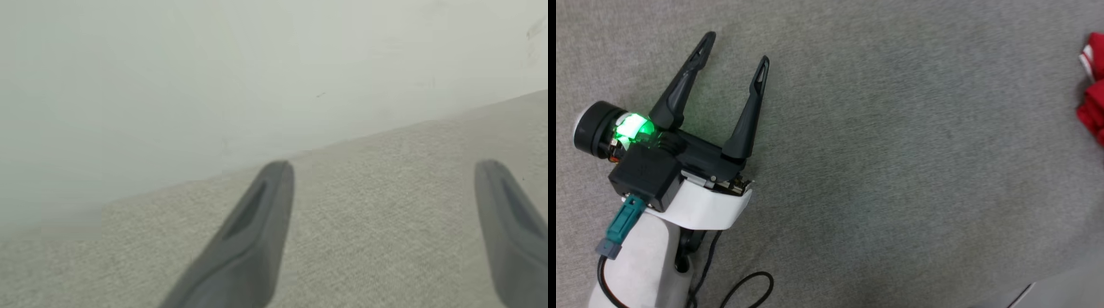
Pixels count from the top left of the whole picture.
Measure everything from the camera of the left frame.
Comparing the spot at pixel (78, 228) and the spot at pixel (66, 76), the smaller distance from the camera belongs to the spot at pixel (78, 228).
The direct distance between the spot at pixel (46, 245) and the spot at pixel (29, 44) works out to 19.0 centimetres.
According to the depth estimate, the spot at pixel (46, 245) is 24.5 centimetres from the camera.
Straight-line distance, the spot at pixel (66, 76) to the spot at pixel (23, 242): 18.0 centimetres.
